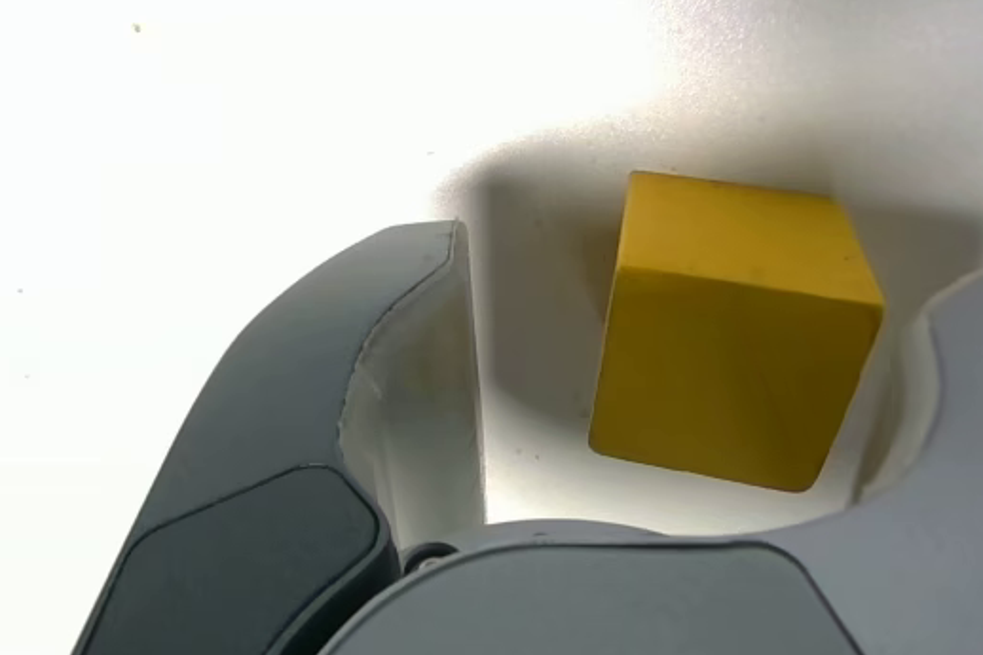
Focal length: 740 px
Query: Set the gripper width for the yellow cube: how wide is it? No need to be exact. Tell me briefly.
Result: 4 cm or so.
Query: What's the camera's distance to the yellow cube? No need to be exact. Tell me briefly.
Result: 11 cm.
